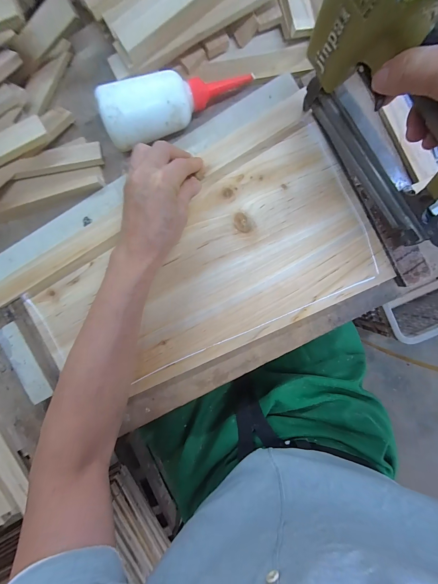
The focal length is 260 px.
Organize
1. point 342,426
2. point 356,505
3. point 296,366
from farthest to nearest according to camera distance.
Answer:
point 296,366 → point 342,426 → point 356,505

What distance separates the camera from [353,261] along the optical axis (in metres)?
0.33

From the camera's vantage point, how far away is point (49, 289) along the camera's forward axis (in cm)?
32.5

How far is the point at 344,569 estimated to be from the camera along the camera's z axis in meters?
0.16

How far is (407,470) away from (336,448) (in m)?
1.03

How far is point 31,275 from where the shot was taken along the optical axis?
32.0cm

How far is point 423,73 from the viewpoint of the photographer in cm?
17.3

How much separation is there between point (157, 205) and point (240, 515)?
12.71 inches

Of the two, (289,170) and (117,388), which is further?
(289,170)

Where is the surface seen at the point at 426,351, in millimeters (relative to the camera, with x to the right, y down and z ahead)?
(791, 228, 1002)

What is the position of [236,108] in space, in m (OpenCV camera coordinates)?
(0.021, -0.218, 0.319)

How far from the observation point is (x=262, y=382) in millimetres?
421

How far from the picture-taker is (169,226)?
268 mm

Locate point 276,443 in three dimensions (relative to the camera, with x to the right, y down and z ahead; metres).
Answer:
(0.080, 0.213, 0.359)

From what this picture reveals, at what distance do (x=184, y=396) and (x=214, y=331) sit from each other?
9.6cm

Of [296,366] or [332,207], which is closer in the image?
[332,207]

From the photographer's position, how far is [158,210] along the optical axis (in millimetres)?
254

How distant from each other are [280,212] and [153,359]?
9.50 inches

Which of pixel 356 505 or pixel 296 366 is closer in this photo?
pixel 356 505

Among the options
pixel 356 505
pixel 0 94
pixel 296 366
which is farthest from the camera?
pixel 296 366

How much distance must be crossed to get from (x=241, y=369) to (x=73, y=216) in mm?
283

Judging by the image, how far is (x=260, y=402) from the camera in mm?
387

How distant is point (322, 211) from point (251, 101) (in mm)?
154
